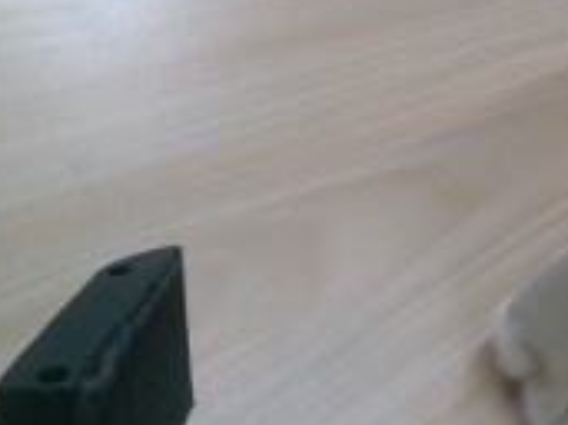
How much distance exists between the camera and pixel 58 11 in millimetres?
247

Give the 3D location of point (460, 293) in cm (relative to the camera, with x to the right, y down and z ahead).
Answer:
(5.0, 2.3, 20.1)

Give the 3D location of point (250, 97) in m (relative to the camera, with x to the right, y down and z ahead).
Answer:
(-0.010, -0.037, 0.237)

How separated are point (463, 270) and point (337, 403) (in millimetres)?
58

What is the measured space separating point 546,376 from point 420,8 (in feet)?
0.544

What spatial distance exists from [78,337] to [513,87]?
0.222m

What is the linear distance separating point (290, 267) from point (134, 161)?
5.5 centimetres

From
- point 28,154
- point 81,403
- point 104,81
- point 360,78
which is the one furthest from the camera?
point 360,78

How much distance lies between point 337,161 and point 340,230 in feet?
0.090

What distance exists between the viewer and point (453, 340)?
191 mm

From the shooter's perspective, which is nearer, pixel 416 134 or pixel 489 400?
pixel 489 400

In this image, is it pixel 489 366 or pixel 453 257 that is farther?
pixel 453 257

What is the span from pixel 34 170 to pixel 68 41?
0.181 ft

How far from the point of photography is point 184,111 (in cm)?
22.7

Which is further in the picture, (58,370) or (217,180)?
(217,180)

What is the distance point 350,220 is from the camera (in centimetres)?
21.2

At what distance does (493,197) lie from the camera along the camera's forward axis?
0.743 ft

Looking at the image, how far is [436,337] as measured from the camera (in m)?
0.191

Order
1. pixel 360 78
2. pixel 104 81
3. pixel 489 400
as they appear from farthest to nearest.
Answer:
pixel 360 78, pixel 104 81, pixel 489 400

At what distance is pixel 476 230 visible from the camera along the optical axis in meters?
0.217

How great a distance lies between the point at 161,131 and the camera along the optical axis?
22.1 cm

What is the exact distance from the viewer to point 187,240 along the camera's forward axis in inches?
7.80

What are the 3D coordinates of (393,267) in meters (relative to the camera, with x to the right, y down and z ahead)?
(0.032, 0.016, 0.204)
